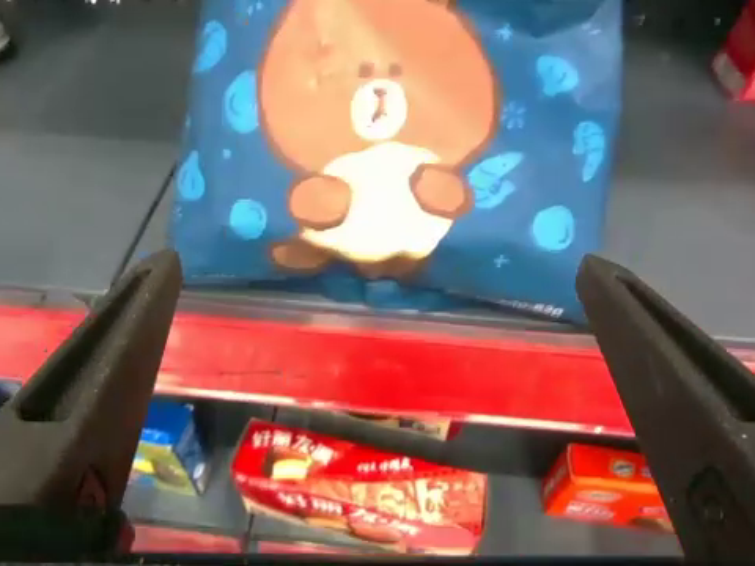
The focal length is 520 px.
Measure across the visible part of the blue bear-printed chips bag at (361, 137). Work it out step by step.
Physical size ~ 16.5 cm
Opposite edges: (186, 121), (610, 161)
Size in the image = sqrt((610 - 186)**2 + (161 - 121)**2) = 426 px
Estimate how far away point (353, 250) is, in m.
0.195
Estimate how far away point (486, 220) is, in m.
0.189
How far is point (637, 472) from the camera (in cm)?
50.2
